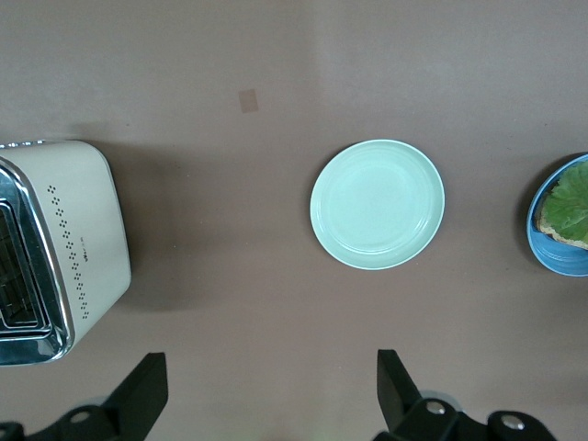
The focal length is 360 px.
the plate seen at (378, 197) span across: 201 mm
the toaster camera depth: 398 mm
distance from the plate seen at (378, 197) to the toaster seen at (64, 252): 417 mm
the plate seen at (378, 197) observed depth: 538 mm
